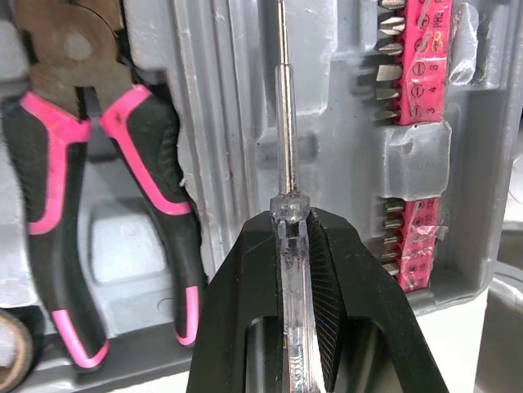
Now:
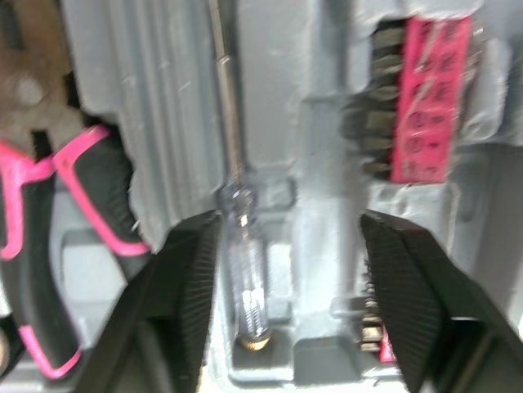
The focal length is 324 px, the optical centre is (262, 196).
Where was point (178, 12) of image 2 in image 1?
out of view
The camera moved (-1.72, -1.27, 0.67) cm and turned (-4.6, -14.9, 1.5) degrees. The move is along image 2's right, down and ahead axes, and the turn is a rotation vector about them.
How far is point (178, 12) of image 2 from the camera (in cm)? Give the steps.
In image 1: out of view, so can't triangulate
Estimated depth ≈ 8.5 cm
